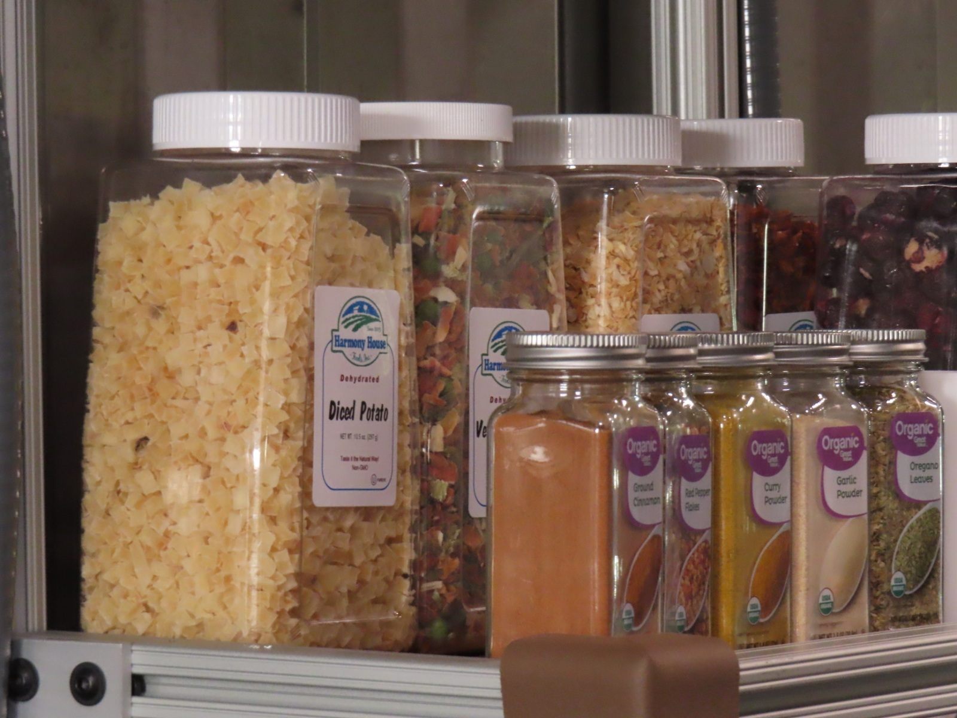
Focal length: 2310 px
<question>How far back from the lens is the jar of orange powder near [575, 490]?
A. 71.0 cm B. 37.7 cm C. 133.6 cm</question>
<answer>A</answer>
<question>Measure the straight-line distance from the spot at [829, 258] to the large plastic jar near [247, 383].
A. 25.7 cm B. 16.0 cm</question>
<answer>A</answer>
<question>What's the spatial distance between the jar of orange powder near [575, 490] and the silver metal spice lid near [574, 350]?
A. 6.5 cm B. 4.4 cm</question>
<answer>B</answer>
